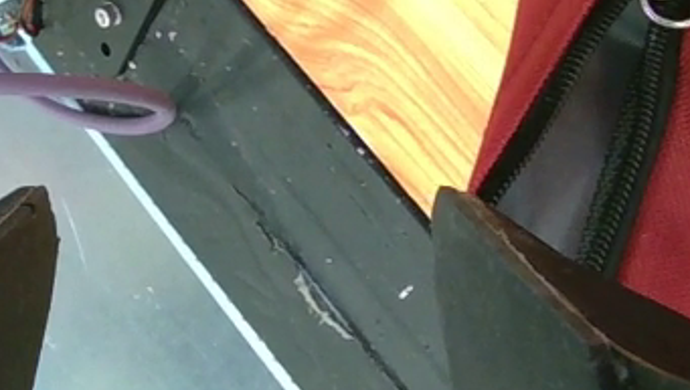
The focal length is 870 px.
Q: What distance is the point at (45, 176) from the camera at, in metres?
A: 0.441 m
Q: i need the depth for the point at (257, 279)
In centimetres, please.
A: 35.8 cm
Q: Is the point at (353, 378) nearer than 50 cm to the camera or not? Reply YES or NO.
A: YES
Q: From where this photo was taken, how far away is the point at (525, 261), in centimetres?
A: 10.7 cm
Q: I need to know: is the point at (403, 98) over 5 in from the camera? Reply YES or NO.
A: YES
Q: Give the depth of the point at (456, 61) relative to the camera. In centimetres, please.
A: 25.3 cm
